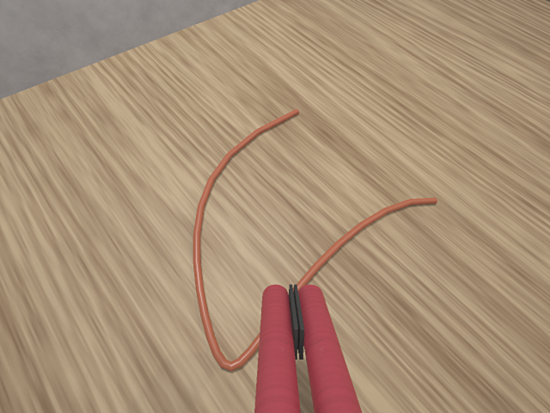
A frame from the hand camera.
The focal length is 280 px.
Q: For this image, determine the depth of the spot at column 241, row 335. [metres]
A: around 0.20 m
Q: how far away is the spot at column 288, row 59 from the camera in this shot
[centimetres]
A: around 35 cm
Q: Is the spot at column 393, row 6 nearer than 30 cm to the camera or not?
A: no
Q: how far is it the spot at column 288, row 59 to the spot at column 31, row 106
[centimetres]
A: around 28 cm
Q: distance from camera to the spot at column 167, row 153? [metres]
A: around 0.27 m
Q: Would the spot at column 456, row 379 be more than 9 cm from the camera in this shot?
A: yes
